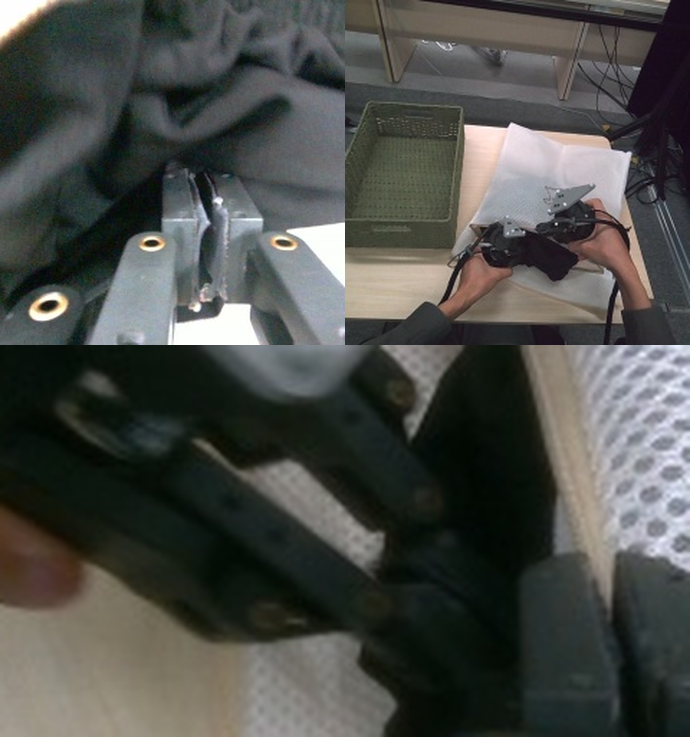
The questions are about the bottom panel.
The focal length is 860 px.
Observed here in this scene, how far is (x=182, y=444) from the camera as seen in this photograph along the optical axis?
14.6 cm

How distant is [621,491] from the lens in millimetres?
131

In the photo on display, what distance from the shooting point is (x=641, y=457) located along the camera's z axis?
133 mm

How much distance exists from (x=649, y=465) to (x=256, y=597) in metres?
0.07

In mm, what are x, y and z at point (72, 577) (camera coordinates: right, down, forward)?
(-45, 7, 159)

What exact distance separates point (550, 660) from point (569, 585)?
0.057 ft

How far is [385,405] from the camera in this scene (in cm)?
17.2

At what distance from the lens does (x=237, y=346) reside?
97mm

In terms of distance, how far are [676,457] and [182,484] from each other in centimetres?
8.1

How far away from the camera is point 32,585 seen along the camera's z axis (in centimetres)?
15.7

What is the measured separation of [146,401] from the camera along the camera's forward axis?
0.14 metres

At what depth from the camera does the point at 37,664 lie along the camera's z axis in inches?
9.73

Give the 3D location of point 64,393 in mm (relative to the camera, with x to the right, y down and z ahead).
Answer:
(-41, -22, 139)

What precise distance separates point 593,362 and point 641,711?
9.1 cm

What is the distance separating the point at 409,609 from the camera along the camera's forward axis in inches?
6.31

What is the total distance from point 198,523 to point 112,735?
0.11 m

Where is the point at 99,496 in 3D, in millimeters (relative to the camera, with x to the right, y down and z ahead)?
(-37, -7, 143)
